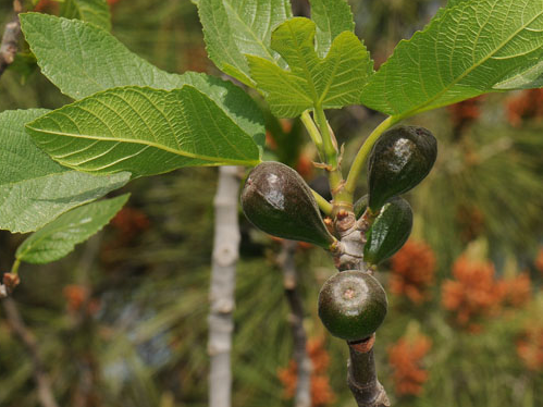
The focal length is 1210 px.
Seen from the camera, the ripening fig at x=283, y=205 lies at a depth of 18.7 inches.
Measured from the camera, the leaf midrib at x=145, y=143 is 18.6 inches away.
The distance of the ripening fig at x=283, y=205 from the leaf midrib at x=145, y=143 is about 2.3 inches.
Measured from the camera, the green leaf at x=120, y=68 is 20.4 inches away.
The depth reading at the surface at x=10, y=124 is 19.5 inches.
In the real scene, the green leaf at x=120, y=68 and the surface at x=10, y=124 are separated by 2.1 inches, point to point.
